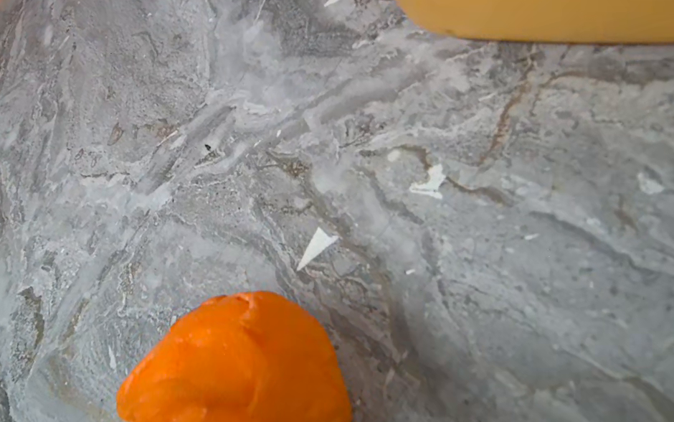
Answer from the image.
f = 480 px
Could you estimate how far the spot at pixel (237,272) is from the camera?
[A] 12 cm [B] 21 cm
[B]
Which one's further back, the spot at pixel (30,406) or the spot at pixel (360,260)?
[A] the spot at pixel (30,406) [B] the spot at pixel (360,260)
[A]
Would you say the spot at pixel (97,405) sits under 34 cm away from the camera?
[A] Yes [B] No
[A]
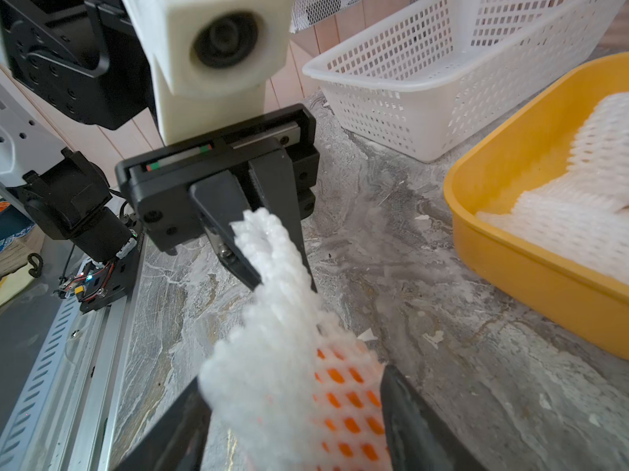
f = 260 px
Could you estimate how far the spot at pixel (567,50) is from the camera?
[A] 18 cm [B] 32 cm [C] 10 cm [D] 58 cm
[B]
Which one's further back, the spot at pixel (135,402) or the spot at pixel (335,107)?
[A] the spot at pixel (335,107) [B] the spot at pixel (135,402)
[A]
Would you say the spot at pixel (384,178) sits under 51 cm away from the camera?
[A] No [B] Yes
[B]
